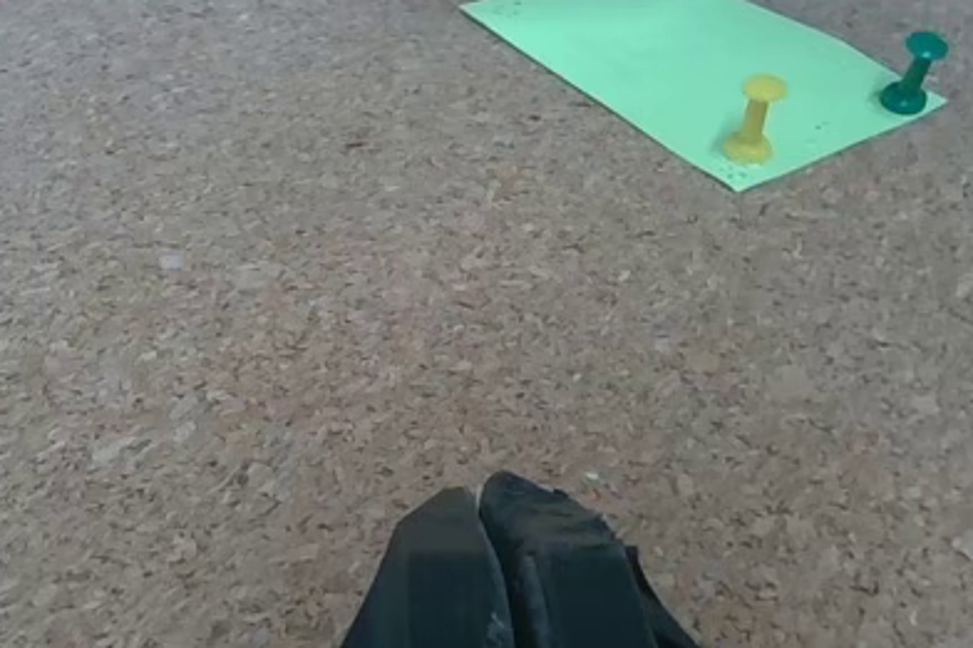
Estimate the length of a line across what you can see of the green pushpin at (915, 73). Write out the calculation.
True span ≈ 1.6 cm
Edge pixels: (896, 112), (936, 32)
Apparent span = √((936 − 896)² + (112 − 32)²) = 89 px
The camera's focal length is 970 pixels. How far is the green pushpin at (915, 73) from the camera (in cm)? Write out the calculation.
Depth = focal length × true span / apparent span = 970 × 1.6 / 89 = 17.4 cm
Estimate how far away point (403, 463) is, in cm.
11.3
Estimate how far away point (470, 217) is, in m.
0.144
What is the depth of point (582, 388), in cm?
12.1
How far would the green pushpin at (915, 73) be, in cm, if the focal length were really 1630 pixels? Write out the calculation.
Depth = focal length × true span / apparent span = 1630 × 1.6 / 89 = 29.3 cm
